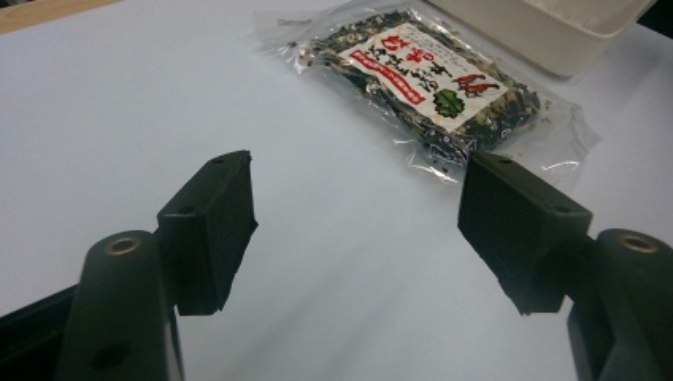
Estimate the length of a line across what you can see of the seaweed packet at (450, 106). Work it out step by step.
Real span ≈ 25.6 cm
Opposite edges: (318, 18), (560, 179)
Span in pixels = √((560 − 318)² + (179 − 18)²) = 291 px
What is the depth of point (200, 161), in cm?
23.0
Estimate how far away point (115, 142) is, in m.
0.230
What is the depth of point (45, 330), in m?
0.063
